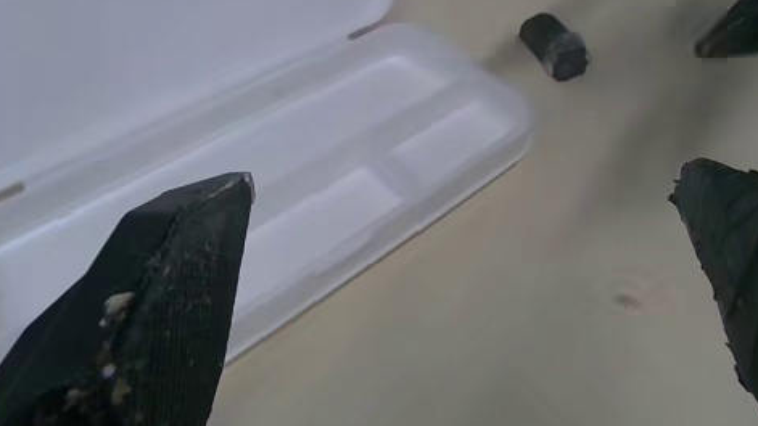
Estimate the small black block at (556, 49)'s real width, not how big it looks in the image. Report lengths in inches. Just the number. 0.8
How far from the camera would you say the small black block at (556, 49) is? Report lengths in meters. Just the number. 0.288
